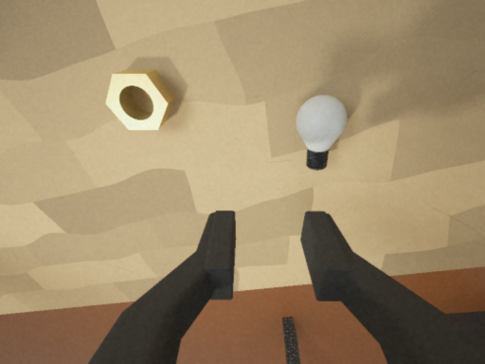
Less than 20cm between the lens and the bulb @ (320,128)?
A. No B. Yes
B

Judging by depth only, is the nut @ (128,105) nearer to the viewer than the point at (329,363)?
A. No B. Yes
B

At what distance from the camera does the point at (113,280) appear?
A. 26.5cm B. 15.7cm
A

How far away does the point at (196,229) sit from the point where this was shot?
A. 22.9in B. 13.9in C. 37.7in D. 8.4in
D

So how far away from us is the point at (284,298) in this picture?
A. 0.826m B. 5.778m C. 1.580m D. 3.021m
C

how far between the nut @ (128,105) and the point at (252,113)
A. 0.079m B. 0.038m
A

